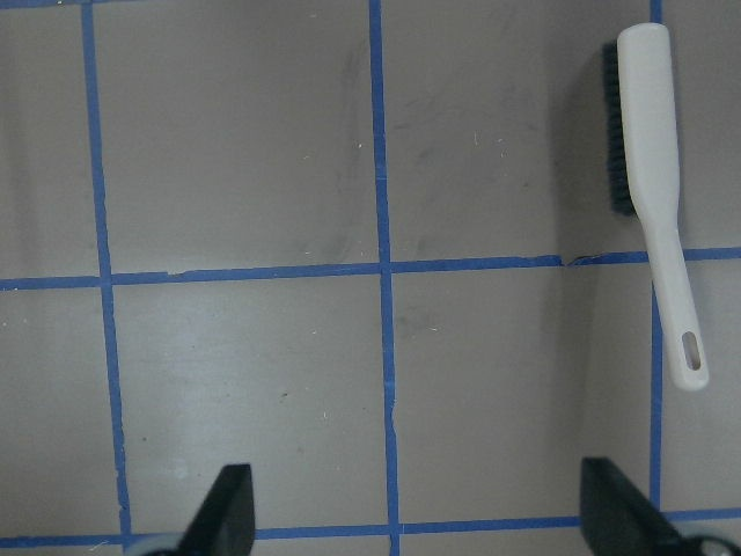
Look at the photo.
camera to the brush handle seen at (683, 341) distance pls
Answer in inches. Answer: 15.6 inches.
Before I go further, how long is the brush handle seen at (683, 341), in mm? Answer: 124 millimetres.
